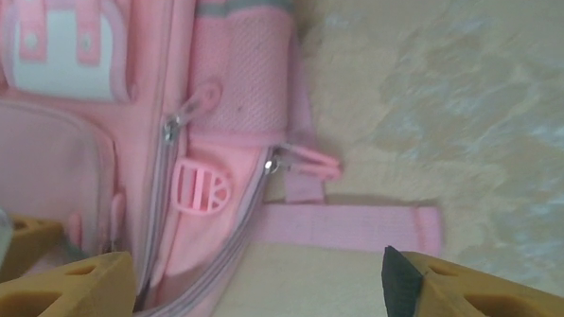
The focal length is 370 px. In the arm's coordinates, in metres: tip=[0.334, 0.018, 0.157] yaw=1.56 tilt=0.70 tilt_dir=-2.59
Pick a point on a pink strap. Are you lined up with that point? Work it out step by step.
Pink strap: at (346, 226)
Where the gripper would land if lowered vertically: (360, 216)
Error right in the picture: about -0.009 m
Error up in the picture: about -0.006 m
Picture right, in the arm's axes = (cos(yaw), sin(yaw)) = (cos(1.56), sin(1.56)) = (0.011, 1.000)
Picture up, in the arm's axes = (-sin(yaw), cos(yaw)) = (-1.000, 0.011)
Move = error right * picture right + error up * picture up = -0.009 * (0.011, 1.000) + (-0.006) * (-1.000, 0.011) = (0.006, -0.009) m
New position = tip + move = (0.334, 0.018) + (0.006, -0.009) = (0.340, 0.009) m
Distance to move = sqrt(0.006^2 + (-0.009)^2) = 0.011 m
Lined up (within 0.02 m)? 0.011 < 0.02, so yes
